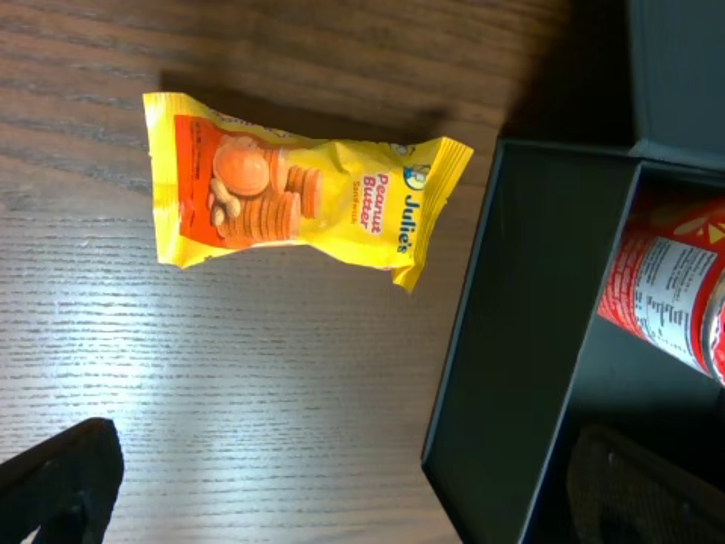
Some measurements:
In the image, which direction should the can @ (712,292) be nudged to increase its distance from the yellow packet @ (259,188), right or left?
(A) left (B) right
(B) right
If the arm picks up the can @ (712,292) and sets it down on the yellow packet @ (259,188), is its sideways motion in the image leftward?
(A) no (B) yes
(B) yes
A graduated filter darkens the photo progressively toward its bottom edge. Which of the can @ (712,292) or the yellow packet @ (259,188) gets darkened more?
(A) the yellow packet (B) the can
(B) the can
